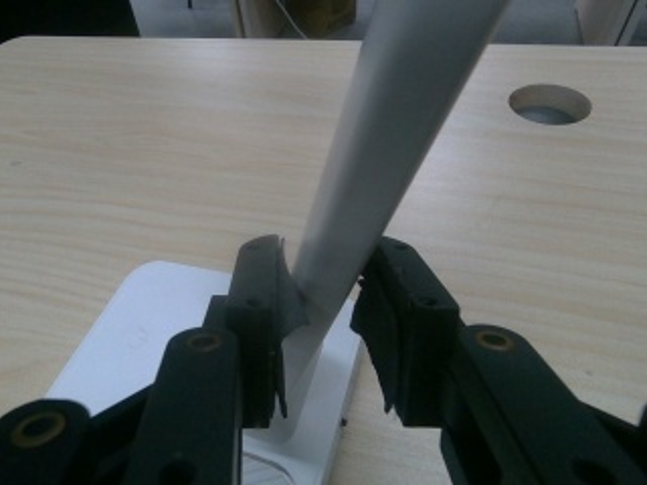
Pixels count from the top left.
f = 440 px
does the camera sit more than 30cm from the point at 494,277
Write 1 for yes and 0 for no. 0
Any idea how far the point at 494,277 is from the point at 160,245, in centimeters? 17.6
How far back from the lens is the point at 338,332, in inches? 7.1
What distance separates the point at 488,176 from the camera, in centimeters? 26.4
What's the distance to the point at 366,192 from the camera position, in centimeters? 7.1
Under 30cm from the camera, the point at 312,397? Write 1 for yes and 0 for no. 1
